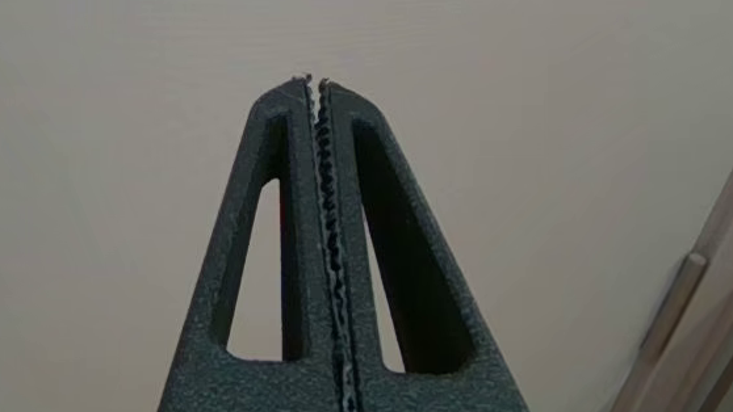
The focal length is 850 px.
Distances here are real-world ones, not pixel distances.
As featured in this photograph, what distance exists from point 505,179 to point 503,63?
10.7cm

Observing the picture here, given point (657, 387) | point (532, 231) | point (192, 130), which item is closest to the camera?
point (192, 130)

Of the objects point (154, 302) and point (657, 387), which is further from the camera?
point (657, 387)

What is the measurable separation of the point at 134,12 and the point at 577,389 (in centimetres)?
59.1

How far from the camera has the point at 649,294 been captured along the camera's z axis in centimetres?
80.8

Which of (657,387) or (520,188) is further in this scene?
(657,387)

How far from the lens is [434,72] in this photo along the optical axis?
0.60 meters

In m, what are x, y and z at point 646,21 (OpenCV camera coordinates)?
(0.186, -0.126, 0.604)

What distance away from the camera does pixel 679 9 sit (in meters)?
0.60

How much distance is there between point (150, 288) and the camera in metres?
0.69

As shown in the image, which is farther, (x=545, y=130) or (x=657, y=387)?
(x=657, y=387)

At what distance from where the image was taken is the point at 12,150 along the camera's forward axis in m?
0.58

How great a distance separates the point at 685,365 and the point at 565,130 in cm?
34.0

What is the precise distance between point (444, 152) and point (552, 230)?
13.4 cm

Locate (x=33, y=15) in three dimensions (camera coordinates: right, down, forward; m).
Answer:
(-0.215, -0.123, 0.518)

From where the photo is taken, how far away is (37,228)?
628 mm

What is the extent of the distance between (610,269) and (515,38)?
26.7 centimetres

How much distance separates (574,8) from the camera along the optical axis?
23.09 inches

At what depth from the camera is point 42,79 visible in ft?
1.80

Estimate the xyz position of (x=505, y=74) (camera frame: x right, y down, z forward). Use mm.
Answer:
(94, -93, 613)

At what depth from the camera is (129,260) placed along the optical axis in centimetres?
66.4

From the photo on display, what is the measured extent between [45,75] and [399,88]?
0.806 feet

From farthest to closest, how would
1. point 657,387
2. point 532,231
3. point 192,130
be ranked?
1. point 657,387
2. point 532,231
3. point 192,130
